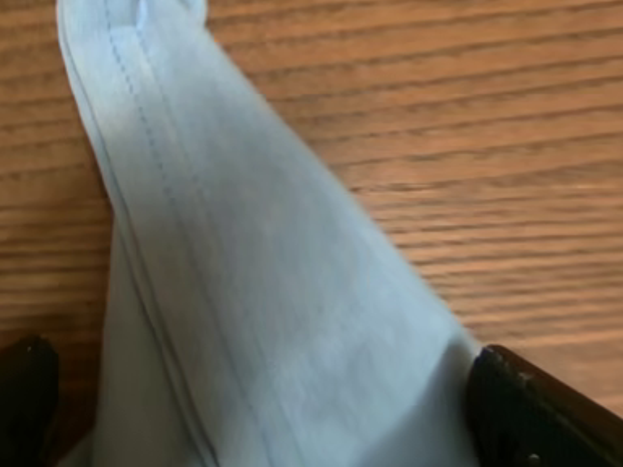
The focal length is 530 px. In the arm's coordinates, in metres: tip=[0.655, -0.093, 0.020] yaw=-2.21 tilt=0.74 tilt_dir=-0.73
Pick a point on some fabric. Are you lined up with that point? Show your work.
Fabric: at (289, 351)
Spot straight below the gripper: (258, 361)
Gap right in the image ≈ 0.007 m
Gap up in the image ≈ 0.003 m
Image right, in the arm's axes = (cos(yaw), sin(yaw)) = (cos(-2.21), sin(-2.21)) = (-0.597, -0.803)
Image up, in the arm's axes = (-sin(yaw), cos(yaw)) = (0.803, -0.597)
Move = gap right · image right + gap up · image up = 0.007 · (-0.597, -0.803) + 0.003 · (0.803, -0.597) = (-0.002, -0.007) m
New position = tip + move = (0.655, -0.093) + (-0.002, -0.007) = (0.653, -0.100) m
Length of the move = √((-0.002)² + (-0.007)²) = 0.007 m
Lined up (within 0.02 m)? 0.007 < 0.02, so yes
